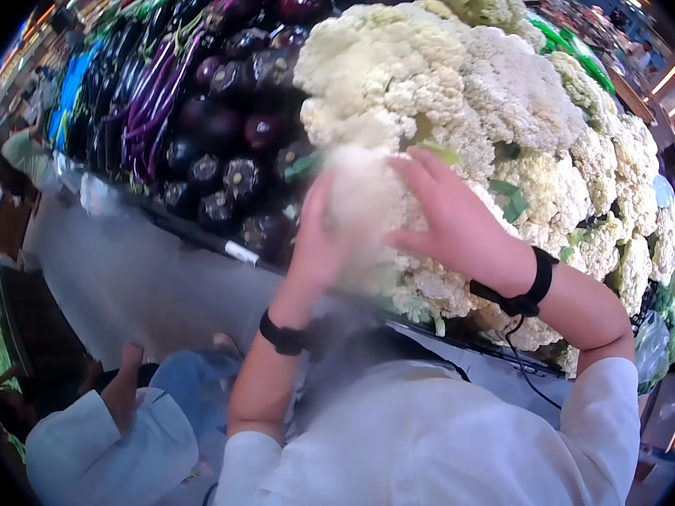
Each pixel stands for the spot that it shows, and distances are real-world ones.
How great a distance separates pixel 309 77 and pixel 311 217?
0.651 ft

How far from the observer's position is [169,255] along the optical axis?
1131 millimetres

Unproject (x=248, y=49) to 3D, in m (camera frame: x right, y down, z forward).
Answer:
(-0.187, -0.418, 0.388)

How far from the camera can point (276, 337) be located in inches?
11.23

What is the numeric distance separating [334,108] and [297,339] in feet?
0.940

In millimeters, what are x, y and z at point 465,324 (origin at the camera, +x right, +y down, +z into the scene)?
(265, 148, 478)

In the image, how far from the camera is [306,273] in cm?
29.5

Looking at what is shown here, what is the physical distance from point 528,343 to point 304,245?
0.393m

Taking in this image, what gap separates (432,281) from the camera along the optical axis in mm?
364

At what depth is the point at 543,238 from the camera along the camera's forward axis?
0.329 m

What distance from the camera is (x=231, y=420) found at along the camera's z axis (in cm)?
27.8

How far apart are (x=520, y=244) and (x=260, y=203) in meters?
0.452

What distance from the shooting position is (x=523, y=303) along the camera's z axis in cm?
19.3

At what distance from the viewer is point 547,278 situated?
17.9cm

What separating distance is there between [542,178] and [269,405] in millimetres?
535

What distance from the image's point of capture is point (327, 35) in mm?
237

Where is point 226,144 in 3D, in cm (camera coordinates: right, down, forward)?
(-22.7, -21.8, 45.8)
